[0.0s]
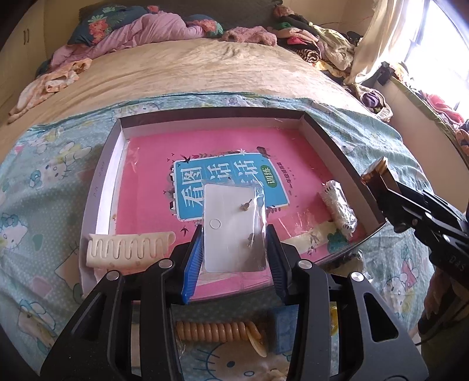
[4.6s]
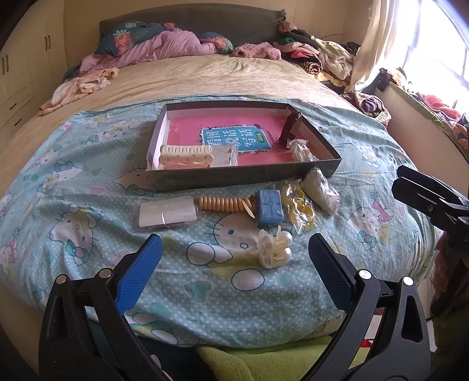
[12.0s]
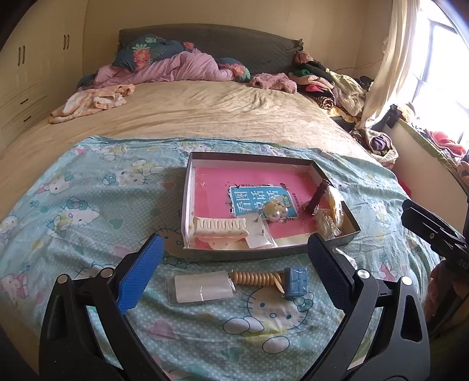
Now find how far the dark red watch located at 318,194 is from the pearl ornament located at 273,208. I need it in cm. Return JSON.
{"result_cm": 8.4}

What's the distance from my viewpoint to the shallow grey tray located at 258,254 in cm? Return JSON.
{"result_cm": 22.9}

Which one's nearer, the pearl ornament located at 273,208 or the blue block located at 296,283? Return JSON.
{"result": "blue block"}

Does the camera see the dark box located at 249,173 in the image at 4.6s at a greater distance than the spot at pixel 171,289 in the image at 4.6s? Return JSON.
{"result": true}

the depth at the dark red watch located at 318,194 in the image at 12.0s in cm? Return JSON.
{"result_cm": 29.7}

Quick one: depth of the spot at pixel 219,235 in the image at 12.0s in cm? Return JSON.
{"result_cm": 23.3}

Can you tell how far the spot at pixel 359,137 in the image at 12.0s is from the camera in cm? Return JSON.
{"result_cm": 136.2}

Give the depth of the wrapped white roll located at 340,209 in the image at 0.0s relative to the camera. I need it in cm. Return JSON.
{"result_cm": 17.1}

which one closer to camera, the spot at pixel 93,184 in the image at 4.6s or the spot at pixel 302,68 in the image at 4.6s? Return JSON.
{"result": "spot at pixel 93,184 in the image at 4.6s"}

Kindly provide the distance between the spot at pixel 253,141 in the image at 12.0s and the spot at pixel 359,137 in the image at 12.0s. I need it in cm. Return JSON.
{"result_cm": 144.8}

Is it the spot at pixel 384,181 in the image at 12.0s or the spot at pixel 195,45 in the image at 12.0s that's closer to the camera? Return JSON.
{"result": "spot at pixel 384,181 in the image at 12.0s"}

